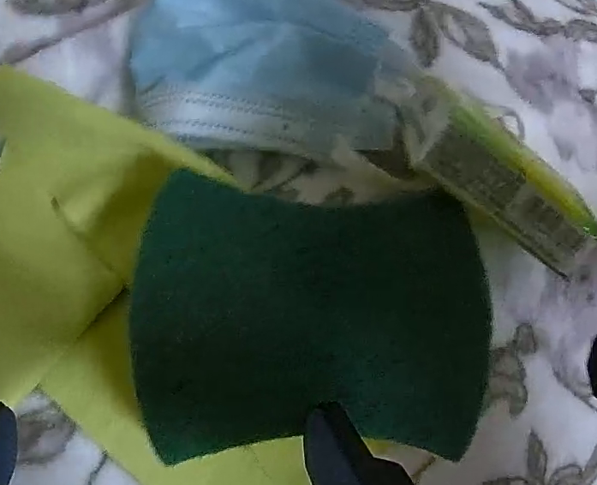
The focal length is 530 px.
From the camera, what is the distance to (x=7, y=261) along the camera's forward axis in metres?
0.140

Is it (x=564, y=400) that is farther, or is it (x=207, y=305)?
(x=564, y=400)

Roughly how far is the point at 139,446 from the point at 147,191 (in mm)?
75

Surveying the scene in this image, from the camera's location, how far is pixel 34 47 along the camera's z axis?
171 mm

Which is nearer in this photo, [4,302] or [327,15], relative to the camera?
[4,302]

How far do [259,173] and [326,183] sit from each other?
0.073 feet

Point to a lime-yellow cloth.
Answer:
(39, 253)

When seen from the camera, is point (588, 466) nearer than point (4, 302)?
No

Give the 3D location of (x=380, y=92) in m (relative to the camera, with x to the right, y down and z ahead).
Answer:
(0.029, -0.049, 0.168)

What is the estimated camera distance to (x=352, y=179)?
0.177m

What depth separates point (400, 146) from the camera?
175 millimetres

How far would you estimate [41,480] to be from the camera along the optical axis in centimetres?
13.1

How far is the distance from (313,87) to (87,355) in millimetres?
107

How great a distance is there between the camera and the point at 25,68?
0.153 m

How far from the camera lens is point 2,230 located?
0.143m

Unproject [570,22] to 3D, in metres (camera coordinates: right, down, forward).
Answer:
(0.146, -0.109, 0.226)

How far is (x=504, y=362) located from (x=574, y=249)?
1.86 inches

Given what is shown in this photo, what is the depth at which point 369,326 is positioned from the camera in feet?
0.419

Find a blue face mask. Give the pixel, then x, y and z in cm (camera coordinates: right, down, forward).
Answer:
(245, 56), at (-1.4, -5.7, 15.3)

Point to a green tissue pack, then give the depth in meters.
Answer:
(510, 188), 0.139 meters
